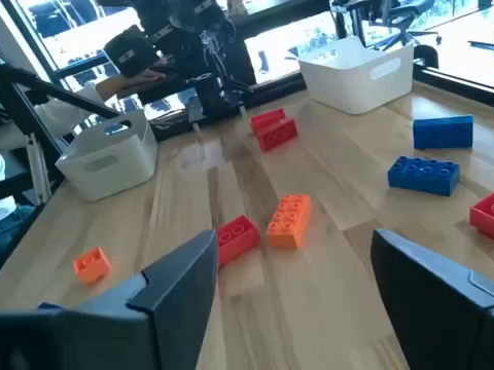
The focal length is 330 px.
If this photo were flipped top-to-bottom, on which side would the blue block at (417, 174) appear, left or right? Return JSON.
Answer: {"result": "right"}
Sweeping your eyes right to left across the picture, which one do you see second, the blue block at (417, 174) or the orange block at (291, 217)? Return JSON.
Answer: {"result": "the orange block"}
